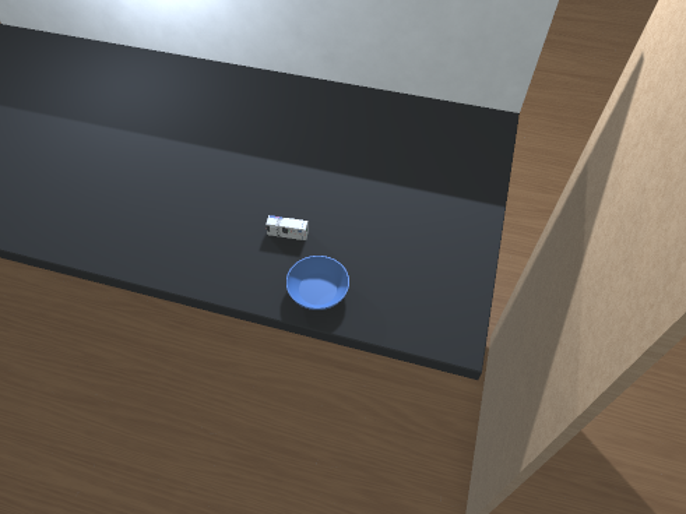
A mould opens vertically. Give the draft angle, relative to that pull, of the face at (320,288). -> 90°
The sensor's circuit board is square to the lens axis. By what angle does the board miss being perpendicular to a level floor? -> 54°
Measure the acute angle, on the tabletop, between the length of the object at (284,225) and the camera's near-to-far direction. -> 82°
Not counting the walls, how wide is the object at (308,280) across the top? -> 9.7 centimetres
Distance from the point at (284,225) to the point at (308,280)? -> 10.6 centimetres
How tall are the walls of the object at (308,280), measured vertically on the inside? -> 2.3 centimetres
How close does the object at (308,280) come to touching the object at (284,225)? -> 5.4 centimetres
